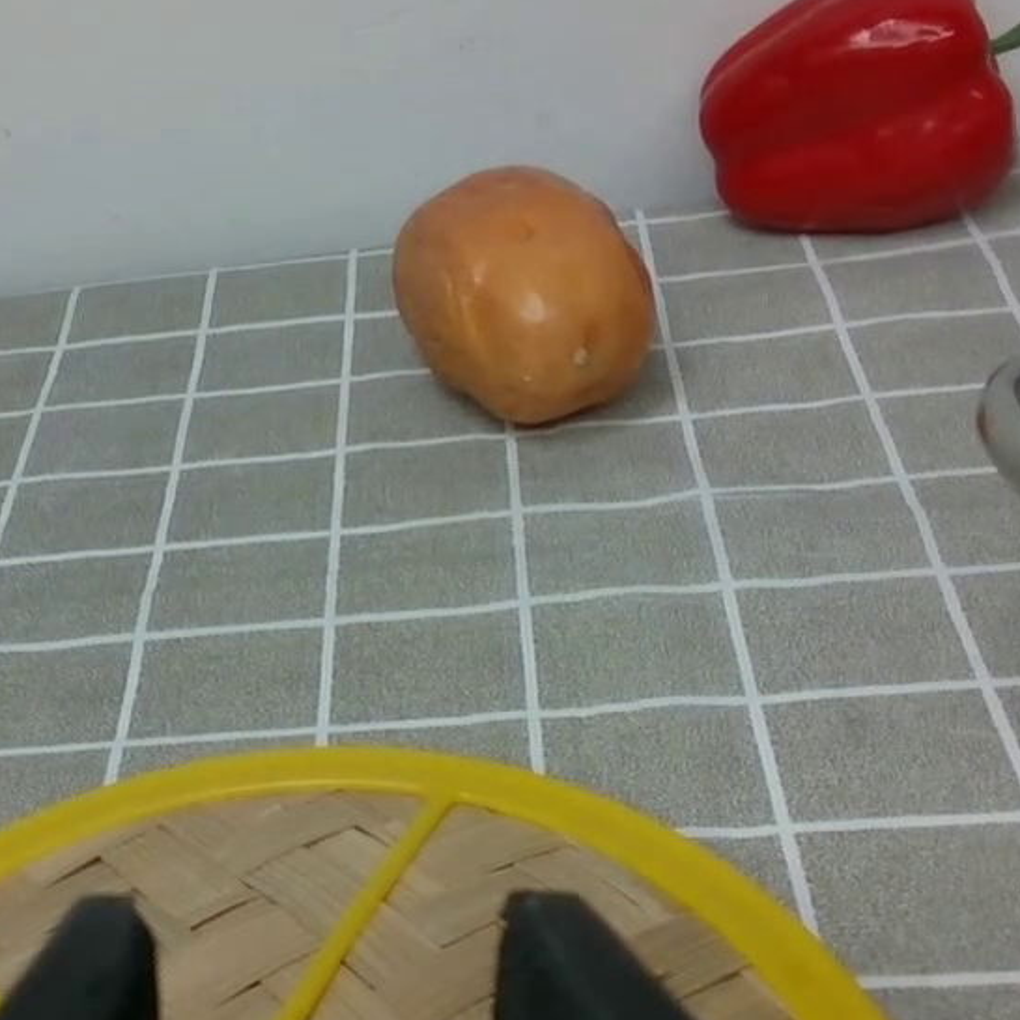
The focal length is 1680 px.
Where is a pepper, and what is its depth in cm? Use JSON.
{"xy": [856, 126], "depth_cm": 47.9}
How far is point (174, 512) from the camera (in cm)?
44.9
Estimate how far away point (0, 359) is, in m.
0.529
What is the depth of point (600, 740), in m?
0.356
